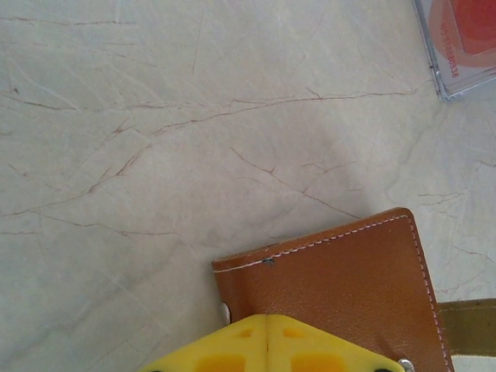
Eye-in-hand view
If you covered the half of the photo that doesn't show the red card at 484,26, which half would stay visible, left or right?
Right.
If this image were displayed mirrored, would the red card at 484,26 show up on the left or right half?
Left.
